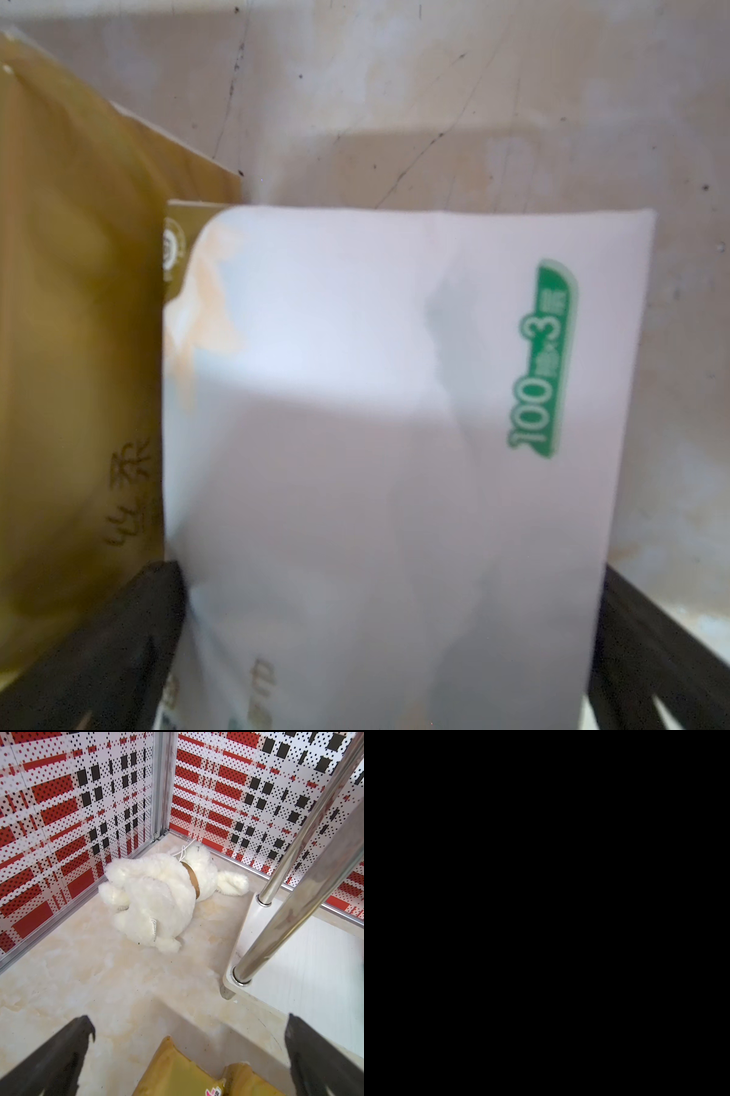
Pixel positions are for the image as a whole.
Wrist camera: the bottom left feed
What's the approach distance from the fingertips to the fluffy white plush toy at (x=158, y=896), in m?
0.210 m
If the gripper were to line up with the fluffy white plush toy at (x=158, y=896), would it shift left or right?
left
